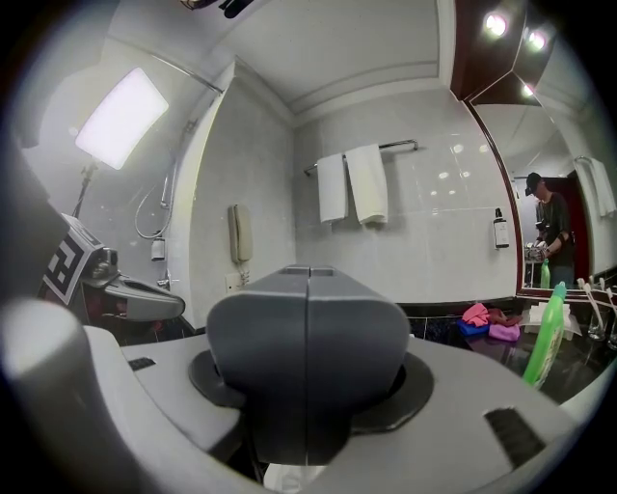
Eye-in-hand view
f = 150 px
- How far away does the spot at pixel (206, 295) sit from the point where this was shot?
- about 40.7cm
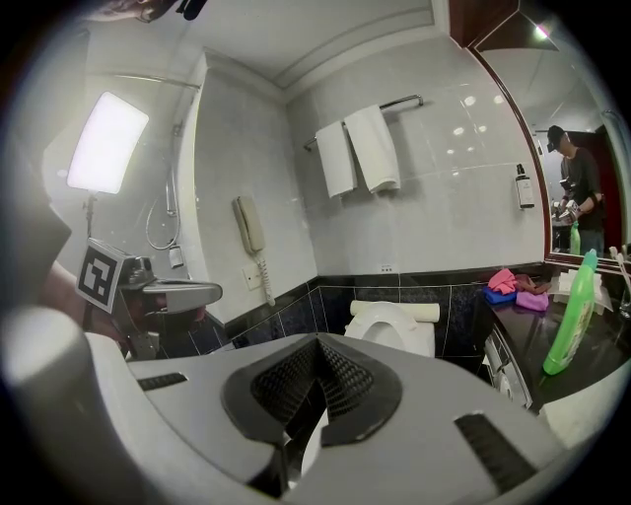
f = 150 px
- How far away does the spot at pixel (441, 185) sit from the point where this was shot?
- about 45.0cm
